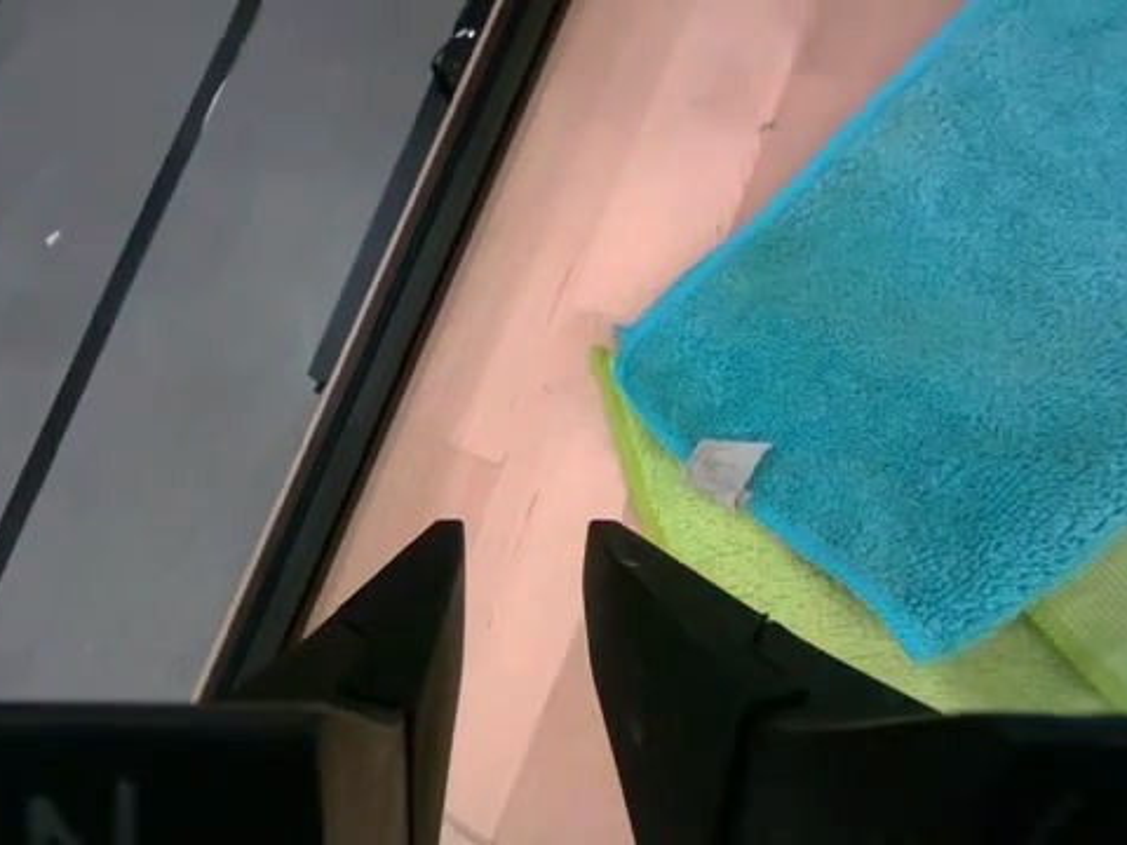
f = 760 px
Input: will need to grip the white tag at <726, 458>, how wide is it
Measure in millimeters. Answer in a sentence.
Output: To fit around the white tag at <726, 458>, the fingers should spread 19mm.
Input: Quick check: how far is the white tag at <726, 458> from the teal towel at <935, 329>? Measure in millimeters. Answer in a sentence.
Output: The segment joining the white tag at <726, 458> and the teal towel at <935, 329> has a length of 74mm.
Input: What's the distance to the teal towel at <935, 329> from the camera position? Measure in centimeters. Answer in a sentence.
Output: The teal towel at <935, 329> has a depth from the camera of 23cm.
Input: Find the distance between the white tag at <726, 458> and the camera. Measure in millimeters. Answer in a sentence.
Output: The white tag at <726, 458> appears at a camera distance of 242mm.
